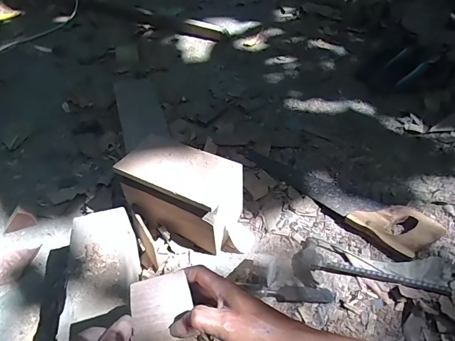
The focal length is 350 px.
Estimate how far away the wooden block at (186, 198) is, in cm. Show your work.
Edge pixels: (122, 158), (237, 223)
Actual size ≈ 29.7 cm
Apparent size = √((237 − 122)² + (223 − 158)²) = 132 px
Depth = focal length × actual size ÷ apparent size = 350 × 29.7 ÷ 132 = 78.8 cm
